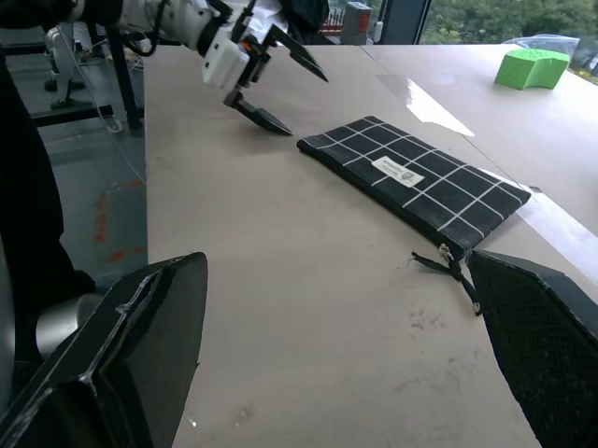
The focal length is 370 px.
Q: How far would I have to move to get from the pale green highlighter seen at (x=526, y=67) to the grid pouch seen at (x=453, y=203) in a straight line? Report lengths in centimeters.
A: 44.5 centimeters.
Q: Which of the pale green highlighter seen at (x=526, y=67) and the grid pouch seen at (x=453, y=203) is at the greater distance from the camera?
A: The pale green highlighter.
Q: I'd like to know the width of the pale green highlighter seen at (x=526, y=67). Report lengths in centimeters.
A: 6.5 centimeters.
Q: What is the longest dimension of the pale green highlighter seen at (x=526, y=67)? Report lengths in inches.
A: 4.4 inches.
